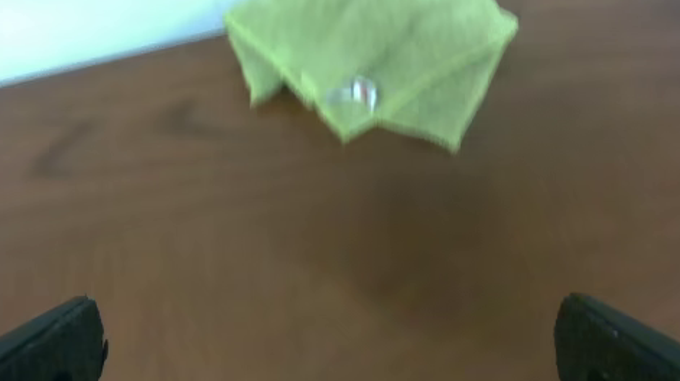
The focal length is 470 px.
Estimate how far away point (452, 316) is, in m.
0.246
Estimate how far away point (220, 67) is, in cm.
35.6
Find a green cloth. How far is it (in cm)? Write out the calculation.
Pixel: (368, 48)
Opposite edges: (228, 35), (500, 60)
Apparent size = √((500 − 228)² + (60 − 35)²) = 273 px
Real size ≈ 19.2 cm
Distance from the camera = focal length × real size / apparent size = 470 × 19.2 / 273 = 33.1 cm
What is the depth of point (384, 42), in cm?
30.3
